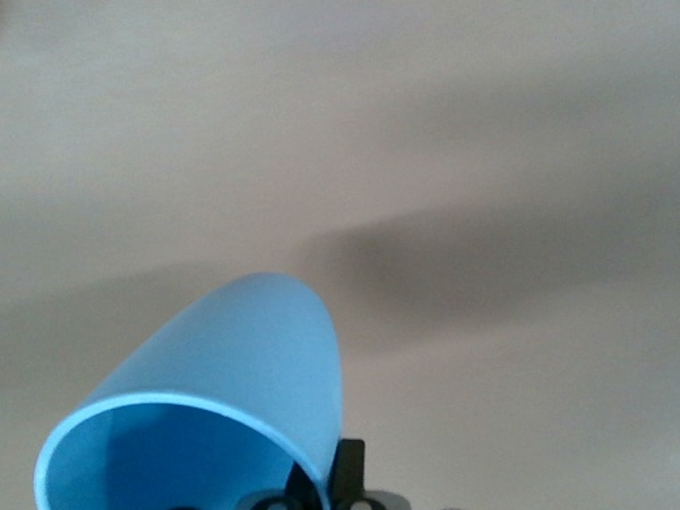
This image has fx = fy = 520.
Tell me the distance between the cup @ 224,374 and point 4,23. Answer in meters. ~0.255 m
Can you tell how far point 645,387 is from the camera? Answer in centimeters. ~35.7 cm
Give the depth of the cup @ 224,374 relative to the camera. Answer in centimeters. ~12.5 cm
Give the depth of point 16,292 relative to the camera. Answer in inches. ~13.0 in
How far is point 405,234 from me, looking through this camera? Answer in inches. ~12.5 in
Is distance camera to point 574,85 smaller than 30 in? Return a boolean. true
